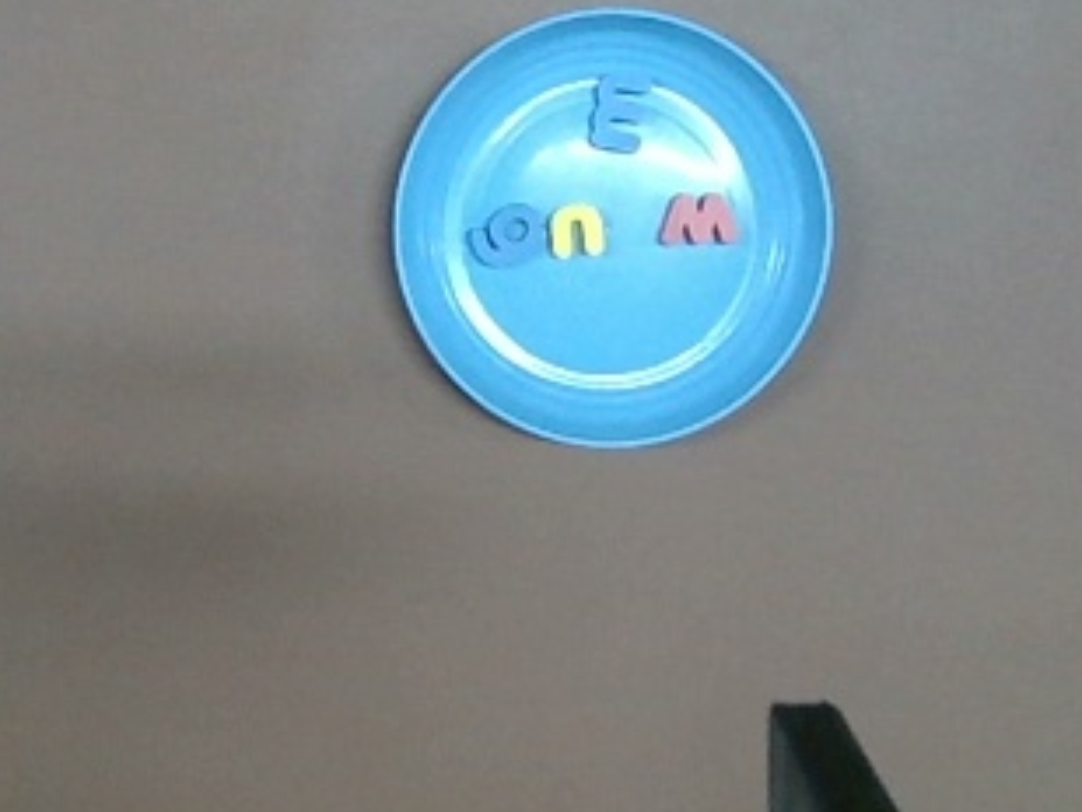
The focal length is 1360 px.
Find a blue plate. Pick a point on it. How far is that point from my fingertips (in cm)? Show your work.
Where the fingertips would meet: at (374, 726), depth ≈ 16.4 cm
Blue plate: at (614, 218), depth ≈ 62.8 cm
Forward = object depth - fingertip depth = 62.8 - 16.4 = 46.4 cm
Right of the fingertips ≈ 8.1 cm
Down from the fingertips ≈ -6.6 cm
Total distance = sqrt(forward^2 + right^2 + down^2) = sqrt(46.4^2 + 8.1^2 + (-6.6)^2) = 47.6 cm
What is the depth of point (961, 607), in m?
0.642
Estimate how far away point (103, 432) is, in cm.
63.6
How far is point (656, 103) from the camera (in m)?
0.627
